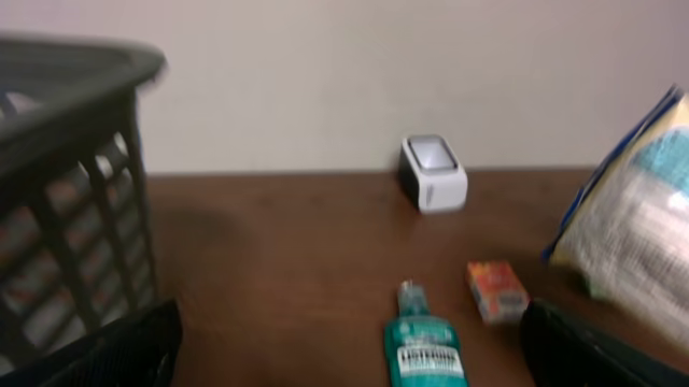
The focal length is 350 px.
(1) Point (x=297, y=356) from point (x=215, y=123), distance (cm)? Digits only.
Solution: 41.9
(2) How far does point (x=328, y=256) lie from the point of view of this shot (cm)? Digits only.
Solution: 47.4
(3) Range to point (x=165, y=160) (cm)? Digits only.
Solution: 62.2
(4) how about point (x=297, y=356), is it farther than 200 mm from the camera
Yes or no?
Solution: yes
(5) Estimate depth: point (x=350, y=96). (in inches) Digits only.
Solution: 23.8
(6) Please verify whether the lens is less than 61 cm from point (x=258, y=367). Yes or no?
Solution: yes
